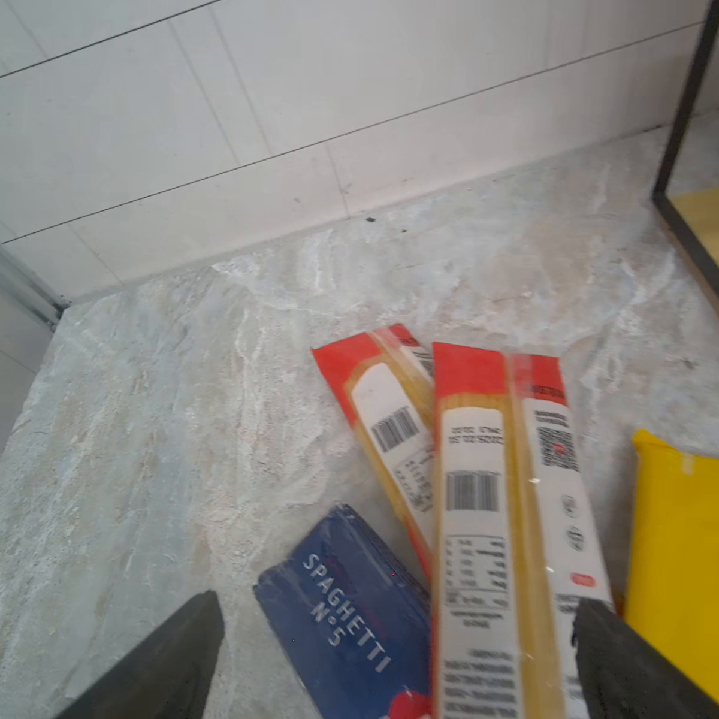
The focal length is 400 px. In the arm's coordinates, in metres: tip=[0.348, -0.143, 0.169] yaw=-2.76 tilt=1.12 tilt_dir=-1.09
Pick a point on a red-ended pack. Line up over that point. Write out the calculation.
Red-ended pack: pixel (470, 497)
Going straight down, the gripper lands at: (448, 644)
Error right in the image ≈ 0.016 m
Error up in the image ≈ 0.061 m
Image right, in the arm's axes = (cos(yaw), sin(yaw)) = (cos(-2.76), sin(-2.76)) = (-0.928, -0.372)
Image up, in the arm's axes = (-sin(yaw), cos(yaw)) = (0.372, -0.928)
Move = error right × image right + error up × image up = 0.016 × (-0.928, -0.372) + 0.061 × (0.372, -0.928) = (0.008, -0.063) m
Target = tip + move = (0.348, -0.143) + (0.008, -0.063) = (0.356, -0.206) m
Distance to move = √(0.008² + (-0.063)²) = 0.064 m
Lined up to begin with (within 0.02 m)? 0.064 ≥ 0.02, so no
